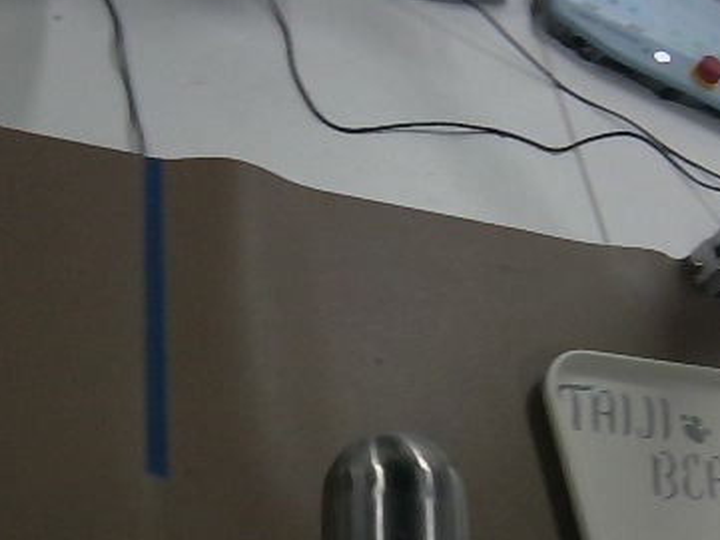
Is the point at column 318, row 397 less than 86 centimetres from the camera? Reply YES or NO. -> YES
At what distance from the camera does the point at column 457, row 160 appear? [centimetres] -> 79.3 centimetres
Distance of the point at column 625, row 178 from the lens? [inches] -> 34.4 inches
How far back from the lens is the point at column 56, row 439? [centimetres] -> 39.3 centimetres
